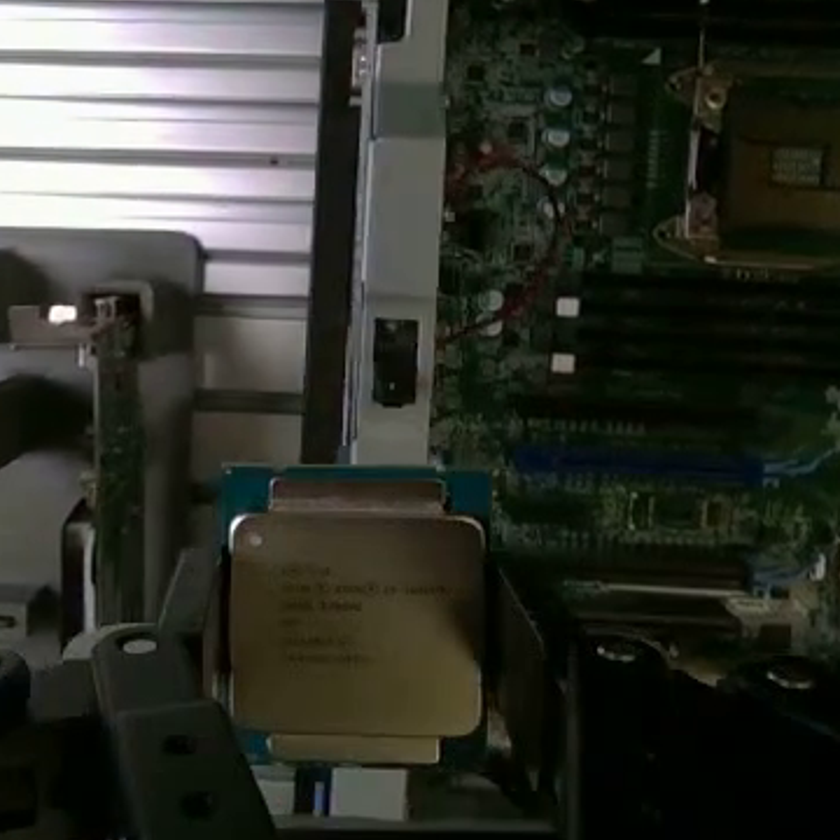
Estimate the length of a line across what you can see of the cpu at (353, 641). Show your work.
Real size ≈ 4.5 cm
Edge pixels: (353, 467), (353, 764)
Apparent size = 764 - 467 = 297 px
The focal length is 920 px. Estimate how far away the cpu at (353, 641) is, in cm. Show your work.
Distance from the camera = focal length · real size / apparent size = 920 · 4.5 / 297 = 13.9 cm
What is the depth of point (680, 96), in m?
0.35
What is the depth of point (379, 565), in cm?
14.1
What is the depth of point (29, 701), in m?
0.10
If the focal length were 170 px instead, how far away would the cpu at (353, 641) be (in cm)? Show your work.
Distance from the camera = focal length · real size / apparent size = 170 · 4.5 / 297 = 2.6 cm
